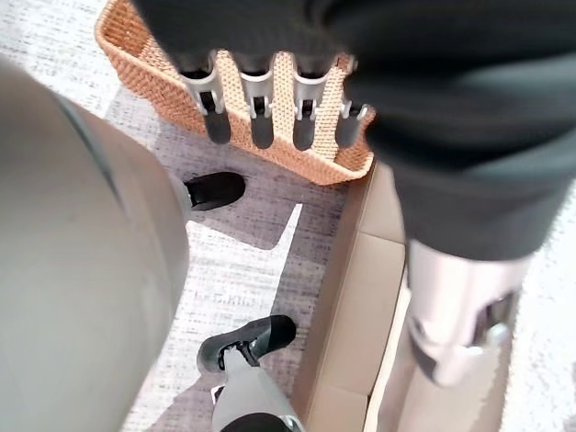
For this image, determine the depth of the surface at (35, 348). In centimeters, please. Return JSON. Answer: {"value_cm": 13.1}
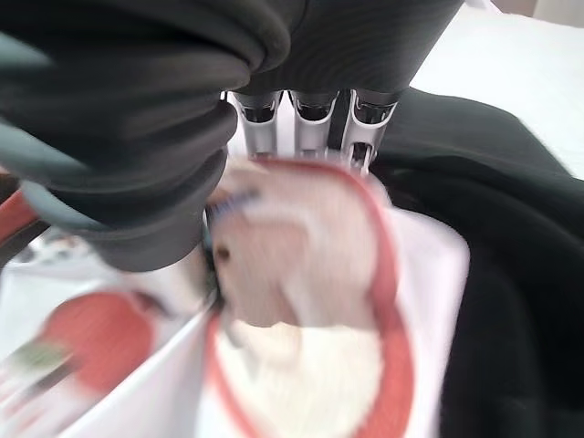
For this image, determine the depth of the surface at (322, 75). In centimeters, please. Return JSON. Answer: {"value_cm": 7.9}
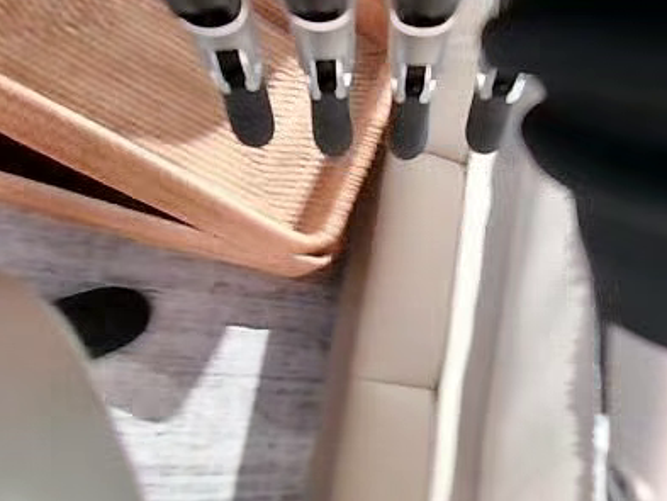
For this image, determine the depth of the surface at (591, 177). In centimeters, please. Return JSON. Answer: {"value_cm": 6.3}
